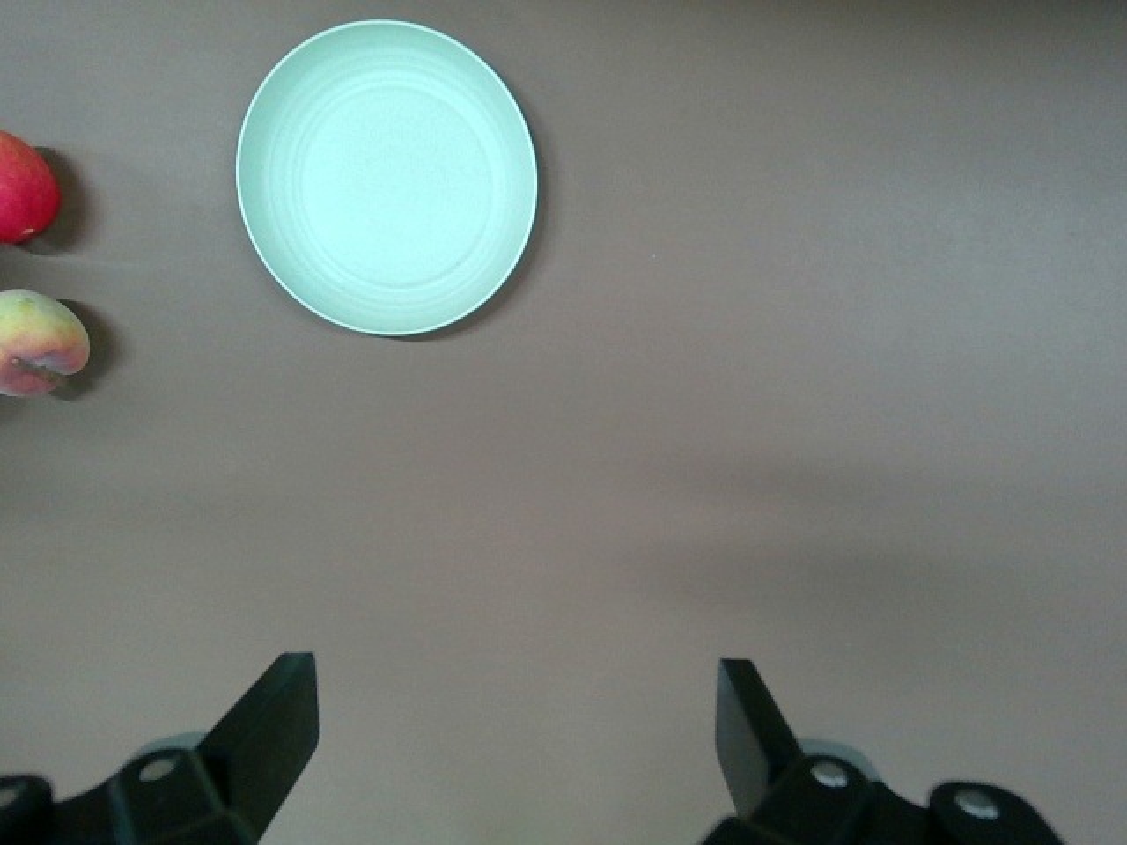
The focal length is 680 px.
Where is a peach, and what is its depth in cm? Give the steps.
Pixel: (44, 342)
Opposite edges: (44, 296), (44, 391)
Size in the image = 391 - 296 = 95 px
Actual size ≈ 7.5 cm
Distance = focal length · actual size / size in the image = 680 · 7.5 / 95 = 53.7 cm
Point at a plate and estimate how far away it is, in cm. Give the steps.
Pixel: (384, 166)
Opposite edges: (236, 176), (536, 176)
Size in the image = 536 - 236 = 300 px
Actual size ≈ 23.0 cm
Distance = focal length · actual size / size in the image = 680 · 23.0 / 300 = 52.1 cm
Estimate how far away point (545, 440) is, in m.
0.570
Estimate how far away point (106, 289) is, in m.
0.551
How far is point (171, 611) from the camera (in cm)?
59.9
